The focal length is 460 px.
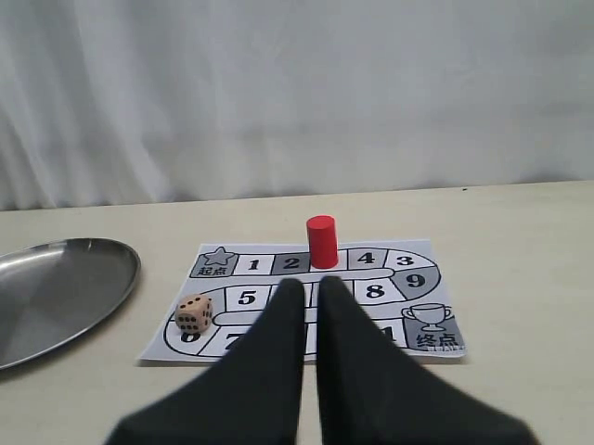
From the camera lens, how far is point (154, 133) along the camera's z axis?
0.742 meters

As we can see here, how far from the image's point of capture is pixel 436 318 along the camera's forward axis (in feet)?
1.443

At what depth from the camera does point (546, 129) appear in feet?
2.188

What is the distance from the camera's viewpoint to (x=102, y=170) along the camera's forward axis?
30.82 inches

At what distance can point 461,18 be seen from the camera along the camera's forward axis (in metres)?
0.615

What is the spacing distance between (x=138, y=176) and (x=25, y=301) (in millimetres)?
289

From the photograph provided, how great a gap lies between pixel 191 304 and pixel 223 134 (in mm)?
344

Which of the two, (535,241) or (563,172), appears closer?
(535,241)

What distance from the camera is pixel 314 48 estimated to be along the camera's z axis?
25.73 inches

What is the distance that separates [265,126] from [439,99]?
0.261m

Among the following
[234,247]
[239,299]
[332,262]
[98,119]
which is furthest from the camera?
[98,119]

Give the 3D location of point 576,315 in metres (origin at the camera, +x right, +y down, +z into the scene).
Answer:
(0.258, 0.102, 0.425)

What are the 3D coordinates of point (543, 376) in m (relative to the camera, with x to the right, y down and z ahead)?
(0.196, 0.136, 0.365)

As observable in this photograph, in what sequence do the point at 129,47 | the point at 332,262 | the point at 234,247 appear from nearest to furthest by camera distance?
the point at 332,262, the point at 234,247, the point at 129,47

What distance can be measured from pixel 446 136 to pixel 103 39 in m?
0.530

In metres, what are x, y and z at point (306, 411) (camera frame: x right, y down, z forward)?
(0.009, 0.163, 0.363)

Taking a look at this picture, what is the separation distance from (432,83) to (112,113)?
493mm

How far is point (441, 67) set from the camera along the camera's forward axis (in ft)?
2.120

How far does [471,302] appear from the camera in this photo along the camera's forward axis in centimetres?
45.7

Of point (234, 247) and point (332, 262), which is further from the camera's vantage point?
point (234, 247)

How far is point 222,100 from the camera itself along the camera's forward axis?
704 mm

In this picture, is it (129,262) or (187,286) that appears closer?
(187,286)

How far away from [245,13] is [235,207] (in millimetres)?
288
